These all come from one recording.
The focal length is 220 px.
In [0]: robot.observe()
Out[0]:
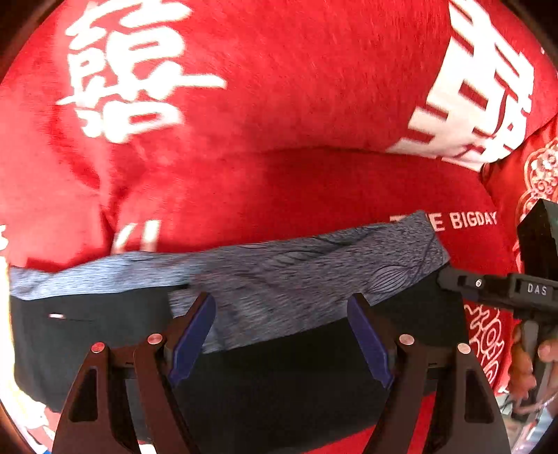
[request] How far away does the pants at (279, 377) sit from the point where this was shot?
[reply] About 12.9 cm.
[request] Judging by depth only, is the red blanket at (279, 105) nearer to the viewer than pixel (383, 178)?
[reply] Yes.
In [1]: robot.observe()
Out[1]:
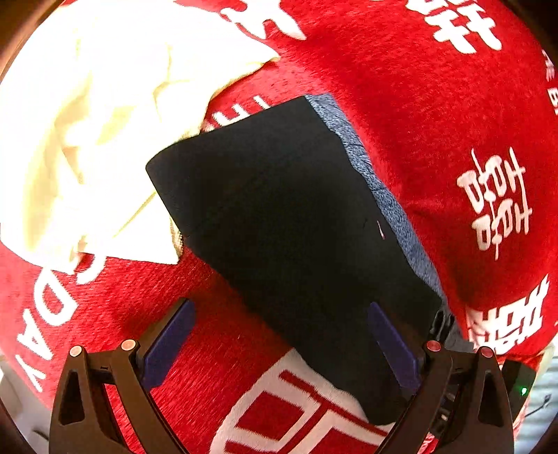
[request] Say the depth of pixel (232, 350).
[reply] About 10.8 cm.
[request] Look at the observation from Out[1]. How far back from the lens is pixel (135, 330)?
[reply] About 8.6 cm.
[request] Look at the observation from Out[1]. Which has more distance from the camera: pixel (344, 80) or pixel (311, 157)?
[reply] Pixel (344, 80).
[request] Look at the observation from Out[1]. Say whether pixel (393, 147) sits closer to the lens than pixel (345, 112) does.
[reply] No.
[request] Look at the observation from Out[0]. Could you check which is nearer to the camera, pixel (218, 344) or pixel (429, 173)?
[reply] Pixel (218, 344).
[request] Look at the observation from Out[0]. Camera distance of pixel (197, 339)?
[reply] About 8.7 cm.
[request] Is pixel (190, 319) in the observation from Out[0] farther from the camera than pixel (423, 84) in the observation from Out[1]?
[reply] No.
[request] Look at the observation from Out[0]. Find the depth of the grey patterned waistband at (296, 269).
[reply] About 15.3 cm.
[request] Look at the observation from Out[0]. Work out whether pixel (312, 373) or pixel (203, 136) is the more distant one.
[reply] Pixel (203, 136).
